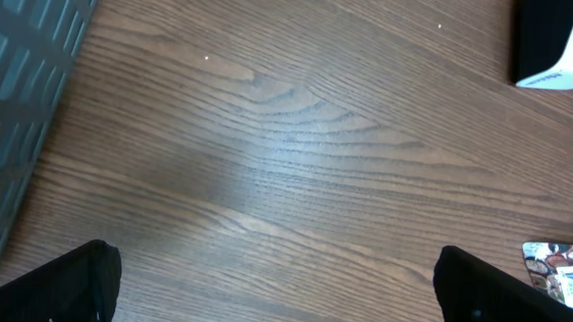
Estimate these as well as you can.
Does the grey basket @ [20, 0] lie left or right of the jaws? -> Left.
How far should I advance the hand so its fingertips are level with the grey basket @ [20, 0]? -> ~0.076 metres.
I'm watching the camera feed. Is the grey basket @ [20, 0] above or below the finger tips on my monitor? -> Above.
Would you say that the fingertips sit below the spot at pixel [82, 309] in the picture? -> No.
